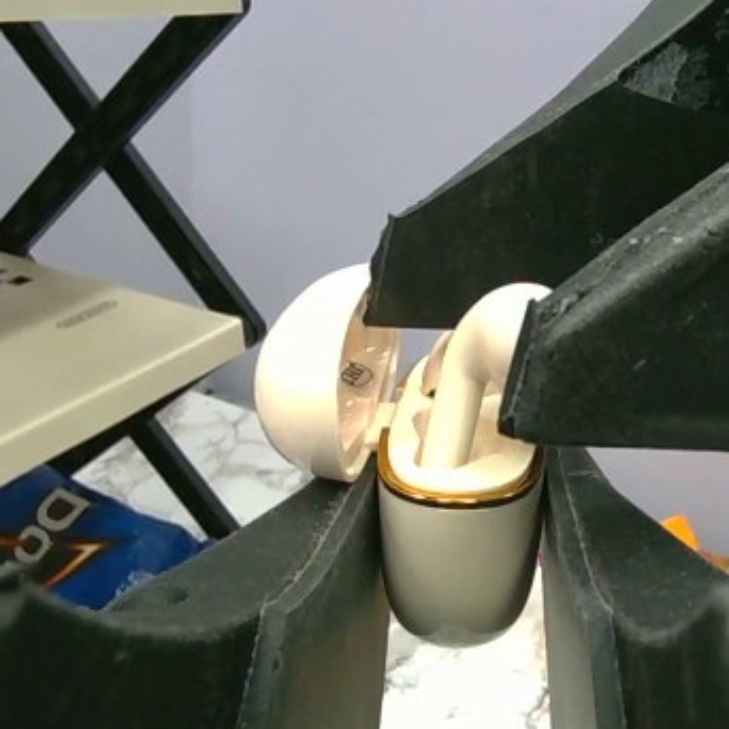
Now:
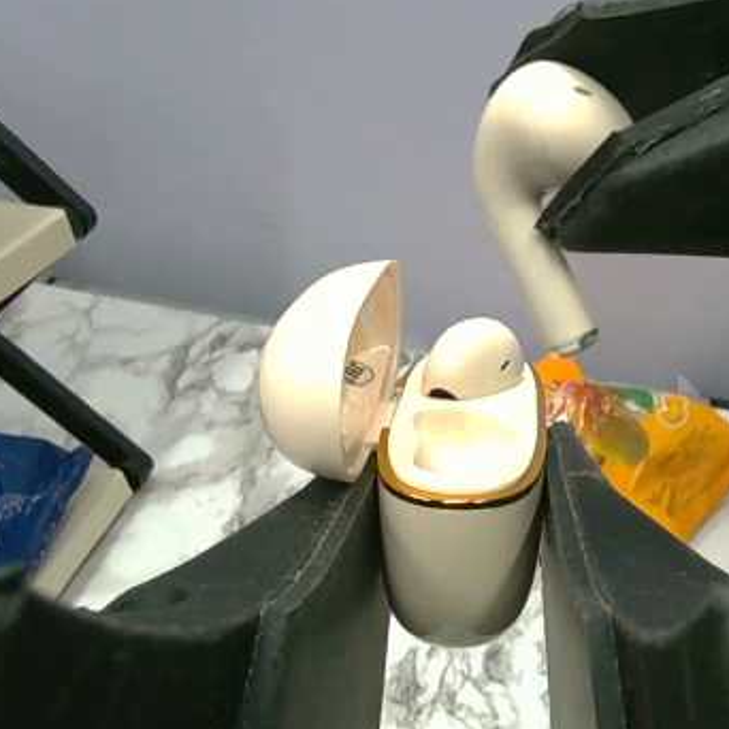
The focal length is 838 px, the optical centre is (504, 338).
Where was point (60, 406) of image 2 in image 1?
[199, 500]
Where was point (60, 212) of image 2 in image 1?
[237, 320]
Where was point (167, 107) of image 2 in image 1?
[338, 248]
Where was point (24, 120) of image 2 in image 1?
[215, 248]
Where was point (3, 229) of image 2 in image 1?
[188, 328]
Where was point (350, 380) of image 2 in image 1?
moved
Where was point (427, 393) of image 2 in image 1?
moved
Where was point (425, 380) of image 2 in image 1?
moved
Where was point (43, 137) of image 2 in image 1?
[228, 264]
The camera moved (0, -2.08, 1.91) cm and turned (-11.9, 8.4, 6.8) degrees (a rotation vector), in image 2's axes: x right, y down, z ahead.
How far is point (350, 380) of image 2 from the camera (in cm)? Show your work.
In image 1: it moved, so can't triangulate
Estimated depth: about 10.5 cm
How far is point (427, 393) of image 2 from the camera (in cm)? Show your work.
In image 1: it moved, so can't triangulate
Estimated depth: about 11.7 cm
